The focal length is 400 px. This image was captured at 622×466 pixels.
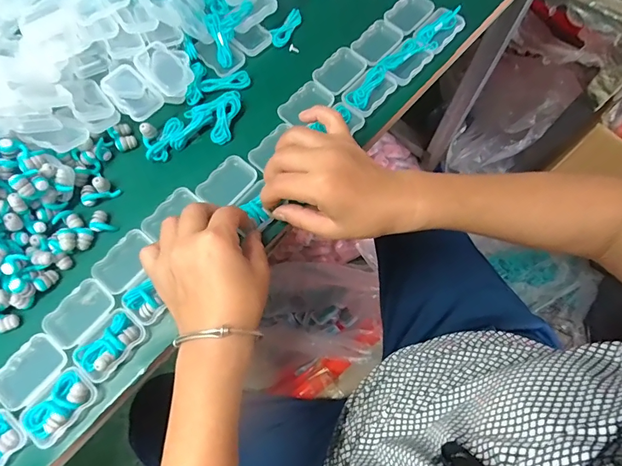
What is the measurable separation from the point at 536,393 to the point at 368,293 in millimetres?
398

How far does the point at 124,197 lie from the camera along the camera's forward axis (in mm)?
393

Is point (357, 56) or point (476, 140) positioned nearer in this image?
point (357, 56)

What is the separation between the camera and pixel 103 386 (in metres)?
0.332

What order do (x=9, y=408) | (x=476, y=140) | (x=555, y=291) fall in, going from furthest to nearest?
(x=476, y=140) > (x=555, y=291) > (x=9, y=408)

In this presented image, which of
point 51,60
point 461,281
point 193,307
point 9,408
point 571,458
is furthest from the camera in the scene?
point 461,281

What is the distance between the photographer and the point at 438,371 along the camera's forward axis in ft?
1.268

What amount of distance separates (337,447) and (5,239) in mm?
357

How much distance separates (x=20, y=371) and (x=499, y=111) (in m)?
1.110

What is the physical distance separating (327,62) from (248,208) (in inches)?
7.47

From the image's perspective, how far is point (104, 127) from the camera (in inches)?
15.33

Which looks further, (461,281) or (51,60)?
(461,281)

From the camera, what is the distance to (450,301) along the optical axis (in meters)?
0.507

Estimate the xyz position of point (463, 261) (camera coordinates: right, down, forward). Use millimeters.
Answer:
(191, 36, 506)

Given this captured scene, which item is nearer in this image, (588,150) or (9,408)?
(9,408)

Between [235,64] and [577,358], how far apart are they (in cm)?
41.4

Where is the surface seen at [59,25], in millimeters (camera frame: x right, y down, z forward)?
(-229, -189, 368)

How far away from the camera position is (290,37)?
17.69 inches

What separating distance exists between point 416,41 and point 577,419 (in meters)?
0.378

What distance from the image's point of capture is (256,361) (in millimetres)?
862

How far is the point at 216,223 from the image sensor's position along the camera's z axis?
0.288 m

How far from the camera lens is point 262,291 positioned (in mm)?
295

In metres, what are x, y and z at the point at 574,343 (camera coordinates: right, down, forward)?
(0.570, 0.239, 0.875)
